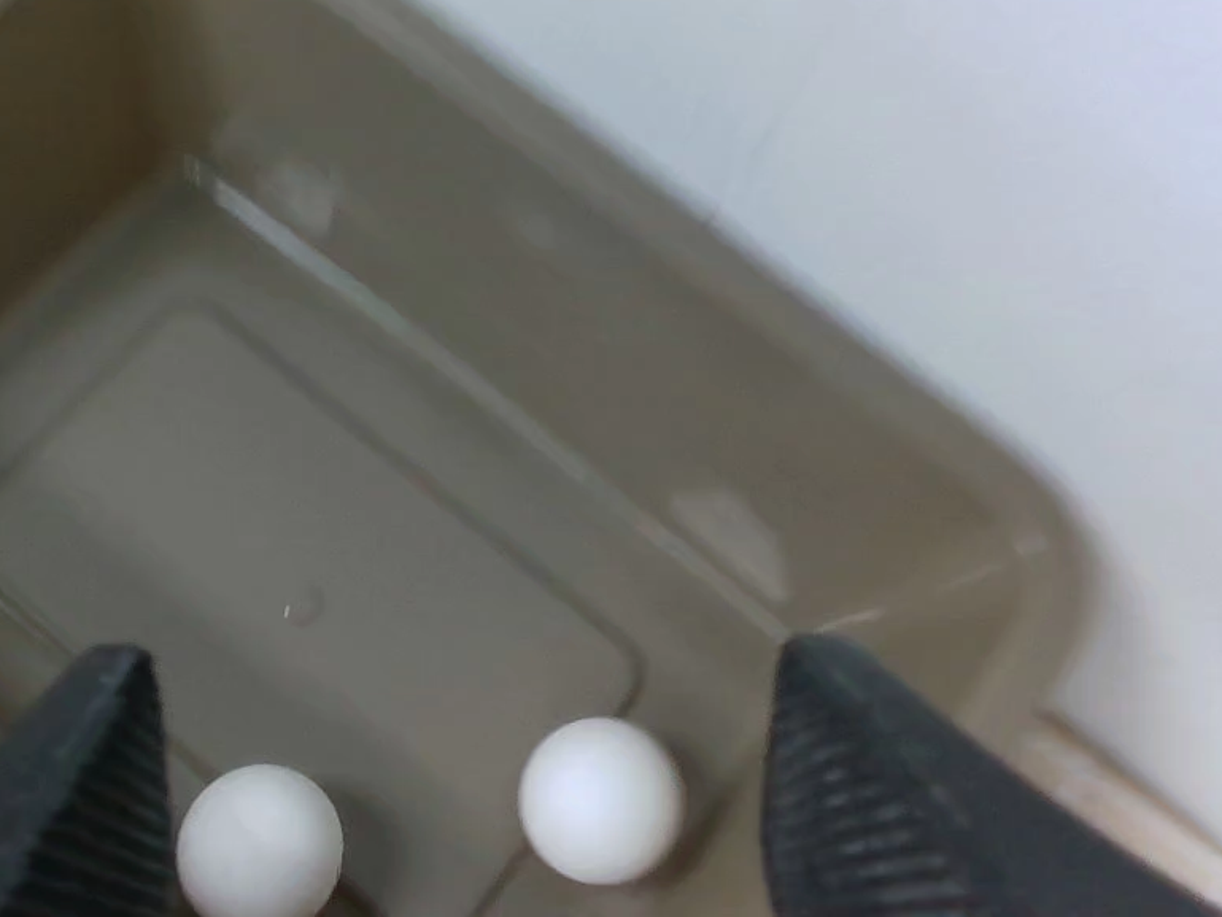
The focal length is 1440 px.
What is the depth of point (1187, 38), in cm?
23.3
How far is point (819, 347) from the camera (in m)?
0.33
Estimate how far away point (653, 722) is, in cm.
38.3
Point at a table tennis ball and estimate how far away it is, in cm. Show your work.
Pixel: (599, 784)
Opposite edges: (518, 801), (682, 801)
Size in pixels = 682 - 518 = 164 px
Actual size ≈ 3.9 cm
Distance = focal length · actual size / size in pixels = 1440 · 3.9 / 164 = 34.2 cm
